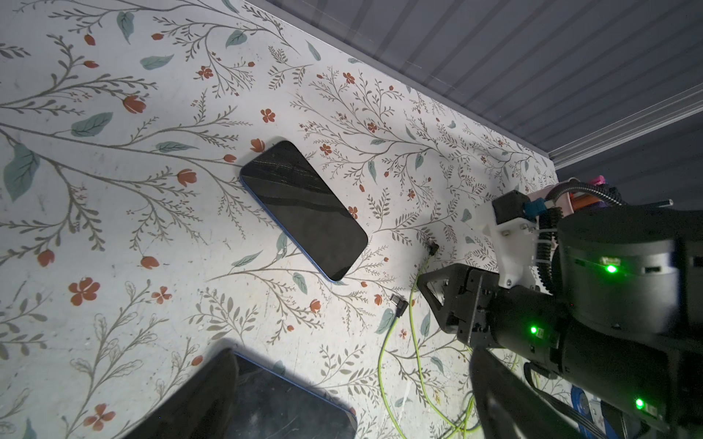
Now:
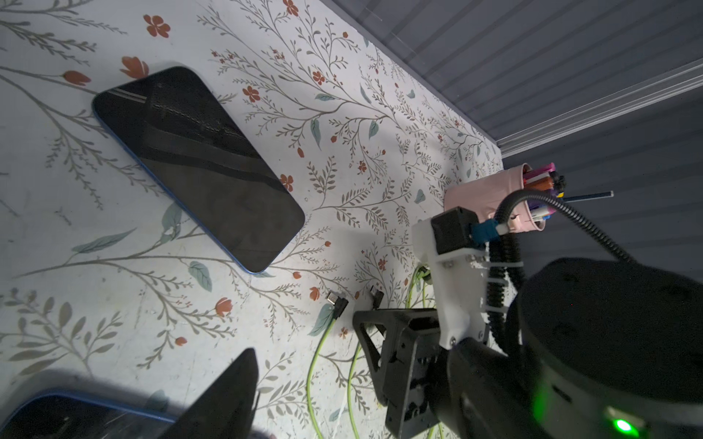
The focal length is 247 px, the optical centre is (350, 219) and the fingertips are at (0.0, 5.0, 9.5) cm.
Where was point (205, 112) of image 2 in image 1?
[299, 167]
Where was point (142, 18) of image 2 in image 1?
[260, 112]
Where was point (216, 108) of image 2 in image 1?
[305, 164]
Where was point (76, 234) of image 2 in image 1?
[233, 255]
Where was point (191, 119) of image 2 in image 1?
[291, 174]
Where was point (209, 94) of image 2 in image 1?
[301, 155]
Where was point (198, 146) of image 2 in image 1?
[296, 192]
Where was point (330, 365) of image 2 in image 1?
[393, 359]
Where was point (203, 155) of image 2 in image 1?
[299, 198]
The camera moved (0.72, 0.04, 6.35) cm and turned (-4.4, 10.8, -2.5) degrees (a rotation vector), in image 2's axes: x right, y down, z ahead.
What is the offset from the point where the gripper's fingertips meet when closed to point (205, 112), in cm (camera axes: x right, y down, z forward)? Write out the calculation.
In image 1: (299, 167)
Lens distortion: small
Without the rotation = (299, 167) rotated by (4.4, -10.8, 2.5) degrees = (249, 140)
Disparity in x = 249 - 205 = 44 px
Pixels from centre = 249 - 350 = -101 px
Depth = (focal length * move right - pixels from centre * move ahead) / disparity = (247 * 0.72 - (-101) * 6.35) / 44 = (177.84 - (-641.35)) / 44 = 819.19 / 44 = 18.6 cm
Right of the camera ≈ -11.0 cm
Down from the camera ≈ -7.6 cm
From the fingertips = (right, down, depth) - fingertips = (-11.0, -7.6, 18.6) - (0.0, 5.0, 9.5) = (-11.0, -12.6, 9.1) cm
Is that point where the fingertips would close? no
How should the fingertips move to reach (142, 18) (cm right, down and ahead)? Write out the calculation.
In image 1: (260, 112)
Lens distortion: small
Without the rotation = (260, 112) rotated by (4.4, -10.8, 2.5) degrees = (204, 72)
Disparity in x = 204 - 142 = 62 px
Pixels from centre = 204 - 350 = -146 px
Depth = (focal length * move right - pixels from centre * move ahead) / disparity = (247 * 0.72 - (-146) * 6.35) / 62 = (177.84 - (-927.1)) / 62 = 1104.94 / 62 = 17.8 cm
Right of the camera ≈ -15.1 cm
Down from the camera ≈ -13.7 cm
From the fingertips = (right, down, depth) - fingertips = (-15.1, -13.7, 17.8) - (0.0, 5.0, 9.5) = (-15.1, -18.7, 8.3) cm
Is that point where the fingertips would close? no
